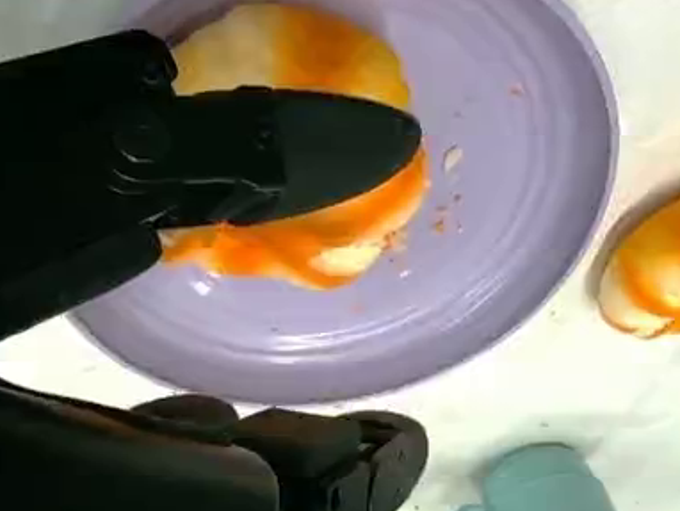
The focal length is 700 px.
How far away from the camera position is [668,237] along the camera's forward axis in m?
0.284

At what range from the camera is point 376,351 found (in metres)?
0.312

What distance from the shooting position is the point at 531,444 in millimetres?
399

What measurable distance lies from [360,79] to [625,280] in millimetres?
157

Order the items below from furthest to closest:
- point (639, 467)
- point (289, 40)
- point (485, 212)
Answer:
1. point (639, 467)
2. point (485, 212)
3. point (289, 40)

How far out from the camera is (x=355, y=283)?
29.6 cm

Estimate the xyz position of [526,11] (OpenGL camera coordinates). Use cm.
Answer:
(5.4, 7.1, -21.3)

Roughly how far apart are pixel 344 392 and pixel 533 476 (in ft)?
0.460

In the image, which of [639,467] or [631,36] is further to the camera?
[639,467]

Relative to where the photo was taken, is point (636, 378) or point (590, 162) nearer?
point (590, 162)

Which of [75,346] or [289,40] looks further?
[75,346]

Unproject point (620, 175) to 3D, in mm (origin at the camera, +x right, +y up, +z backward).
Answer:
(109, 31, -282)

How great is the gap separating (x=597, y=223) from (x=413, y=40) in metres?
0.098

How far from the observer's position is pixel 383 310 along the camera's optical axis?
0.306m

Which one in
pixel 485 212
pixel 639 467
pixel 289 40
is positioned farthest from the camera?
pixel 639 467

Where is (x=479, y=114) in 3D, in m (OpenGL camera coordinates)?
(0.048, 0.049, -0.252)

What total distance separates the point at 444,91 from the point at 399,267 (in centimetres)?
7.9

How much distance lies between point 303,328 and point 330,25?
138 millimetres

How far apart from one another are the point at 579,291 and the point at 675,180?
0.064 m

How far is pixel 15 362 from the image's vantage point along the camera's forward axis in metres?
0.297

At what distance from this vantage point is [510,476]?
38.9cm

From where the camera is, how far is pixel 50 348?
0.293 meters

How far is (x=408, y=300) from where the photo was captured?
304 millimetres
